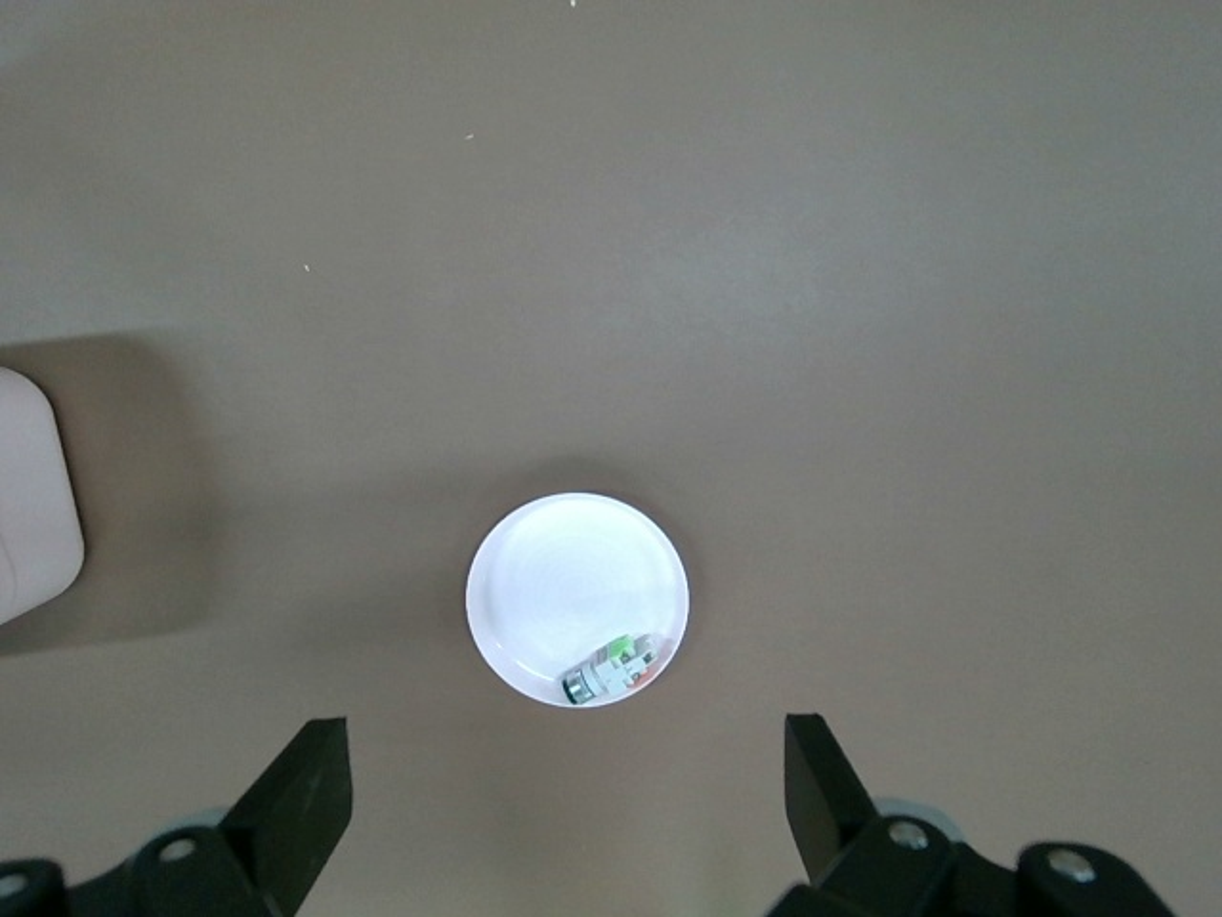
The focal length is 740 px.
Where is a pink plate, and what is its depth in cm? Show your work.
Location: (566, 581)
Endpoints: (466, 600), (688, 600)
Apparent size = 688 - 466 = 222 px
Physical size ~ 18.4 cm
Distance = focal length * physical size / apparent size = 740 * 18.4 / 222 = 61.3 cm
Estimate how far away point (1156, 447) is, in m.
0.607
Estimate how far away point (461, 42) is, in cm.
56.6
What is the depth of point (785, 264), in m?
0.589
